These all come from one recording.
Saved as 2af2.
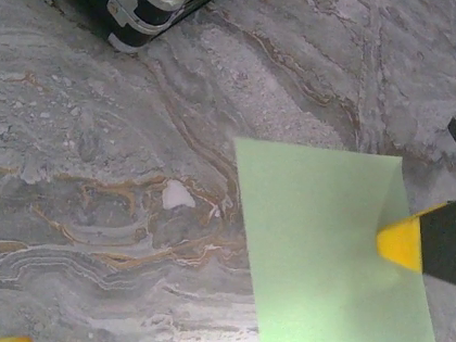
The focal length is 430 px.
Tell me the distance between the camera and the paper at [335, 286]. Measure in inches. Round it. 12
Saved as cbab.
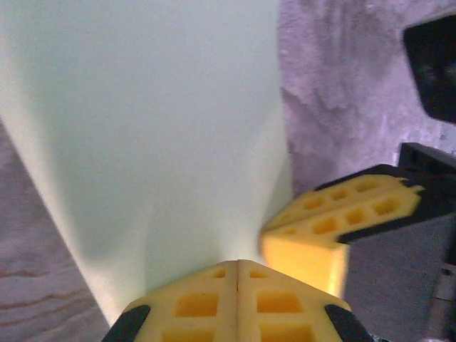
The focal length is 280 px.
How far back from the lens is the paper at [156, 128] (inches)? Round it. 3
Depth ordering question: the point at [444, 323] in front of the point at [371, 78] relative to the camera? yes
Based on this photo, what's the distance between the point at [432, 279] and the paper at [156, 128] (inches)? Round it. 4
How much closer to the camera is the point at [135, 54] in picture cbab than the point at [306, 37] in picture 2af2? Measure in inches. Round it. 12
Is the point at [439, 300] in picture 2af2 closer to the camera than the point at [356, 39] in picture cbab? no
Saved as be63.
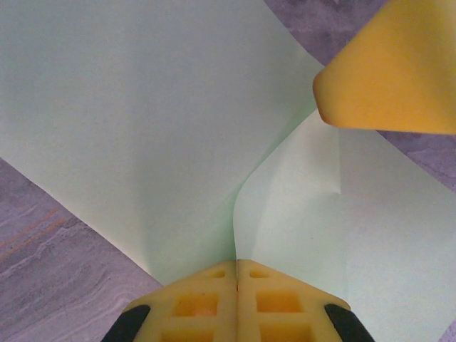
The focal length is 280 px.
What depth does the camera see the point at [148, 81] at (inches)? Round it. 4
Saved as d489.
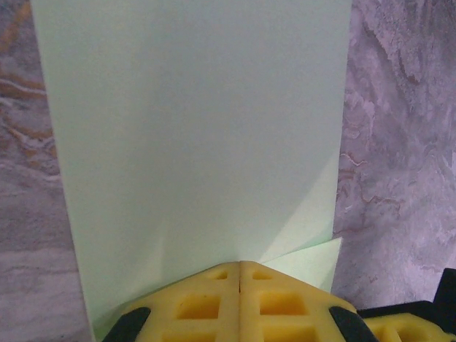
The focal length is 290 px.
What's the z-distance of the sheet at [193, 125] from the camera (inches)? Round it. 3
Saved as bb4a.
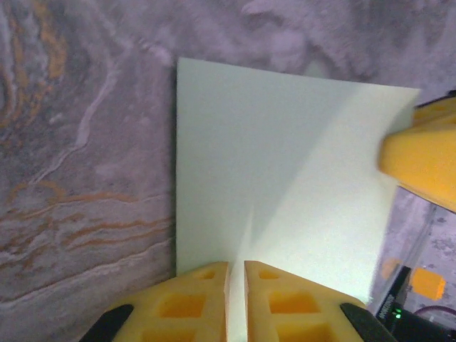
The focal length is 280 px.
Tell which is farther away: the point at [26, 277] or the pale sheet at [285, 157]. pale sheet at [285, 157]
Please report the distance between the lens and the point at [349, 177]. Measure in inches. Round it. 5
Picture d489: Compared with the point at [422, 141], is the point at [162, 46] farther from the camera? no
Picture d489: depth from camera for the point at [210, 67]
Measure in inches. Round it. 3
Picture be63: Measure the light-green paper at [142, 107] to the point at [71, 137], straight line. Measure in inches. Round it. 1
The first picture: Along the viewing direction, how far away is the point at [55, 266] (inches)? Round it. 8
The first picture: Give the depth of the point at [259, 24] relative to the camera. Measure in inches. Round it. 13
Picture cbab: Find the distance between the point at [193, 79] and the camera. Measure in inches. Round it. 3
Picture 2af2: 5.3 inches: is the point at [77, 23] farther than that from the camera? yes
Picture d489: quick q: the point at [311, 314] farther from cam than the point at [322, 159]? no
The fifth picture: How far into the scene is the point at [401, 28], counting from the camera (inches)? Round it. 8
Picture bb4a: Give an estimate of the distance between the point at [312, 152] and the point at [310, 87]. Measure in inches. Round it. 1
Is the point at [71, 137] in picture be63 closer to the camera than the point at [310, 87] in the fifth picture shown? yes
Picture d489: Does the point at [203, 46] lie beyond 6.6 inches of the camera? no
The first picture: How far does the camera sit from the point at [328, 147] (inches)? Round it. 14
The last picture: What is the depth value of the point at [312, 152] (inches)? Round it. 4
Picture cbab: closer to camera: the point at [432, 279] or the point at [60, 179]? point at [60, 179]
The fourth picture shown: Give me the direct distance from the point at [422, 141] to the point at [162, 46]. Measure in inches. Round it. 8
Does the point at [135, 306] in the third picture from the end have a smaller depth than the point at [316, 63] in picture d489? yes
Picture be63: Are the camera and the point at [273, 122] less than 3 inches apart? no
